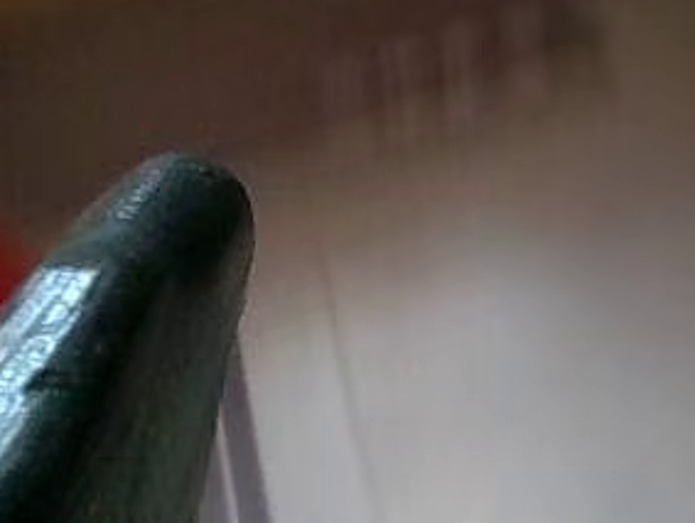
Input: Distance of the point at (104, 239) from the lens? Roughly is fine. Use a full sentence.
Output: As far as I can tell, the point at (104, 239) is 8 centimetres from the camera.
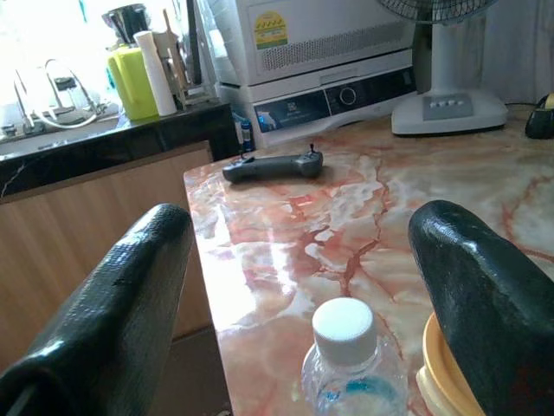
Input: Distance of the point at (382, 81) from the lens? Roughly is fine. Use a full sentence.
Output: As far as I can tell, the point at (382, 81) is 107 centimetres from the camera.
